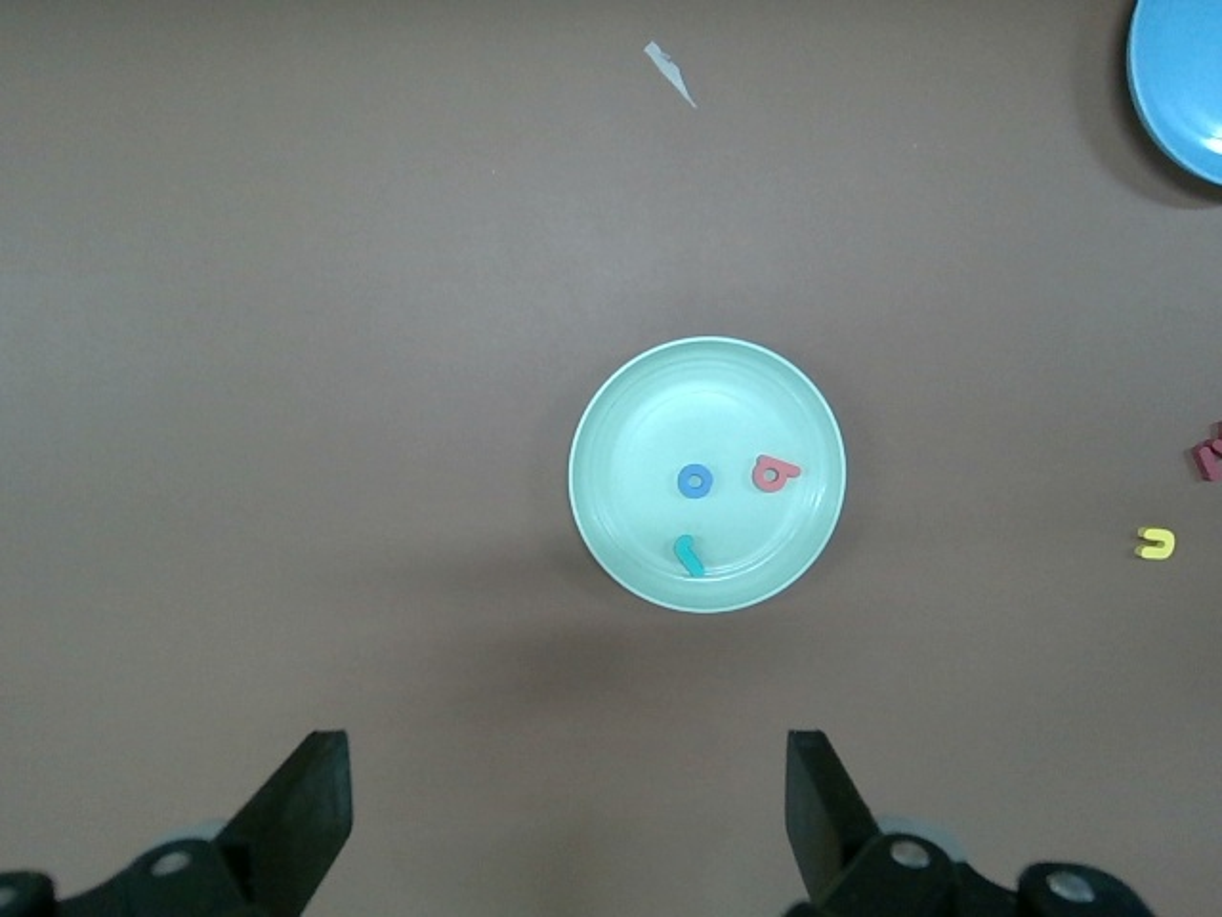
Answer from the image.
the green plate measured width = 196 mm
depth to the green plate = 552 mm
